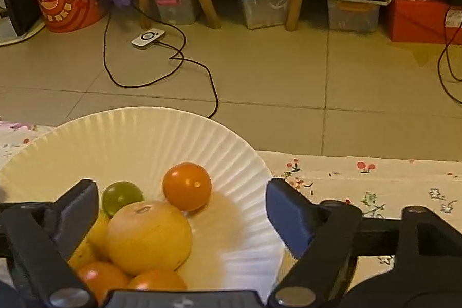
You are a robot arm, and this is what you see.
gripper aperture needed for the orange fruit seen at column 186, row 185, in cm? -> 3.0
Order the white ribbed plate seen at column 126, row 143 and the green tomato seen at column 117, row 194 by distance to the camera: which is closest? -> green tomato
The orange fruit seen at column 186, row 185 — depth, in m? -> 0.226
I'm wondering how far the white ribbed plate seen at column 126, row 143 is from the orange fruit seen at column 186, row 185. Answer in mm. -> 77
